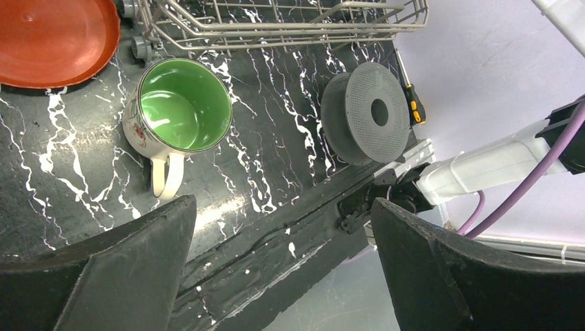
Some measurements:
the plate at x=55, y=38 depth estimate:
13 inches
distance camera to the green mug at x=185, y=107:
16 inches
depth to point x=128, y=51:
15 inches
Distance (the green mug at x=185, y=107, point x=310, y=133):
9 inches
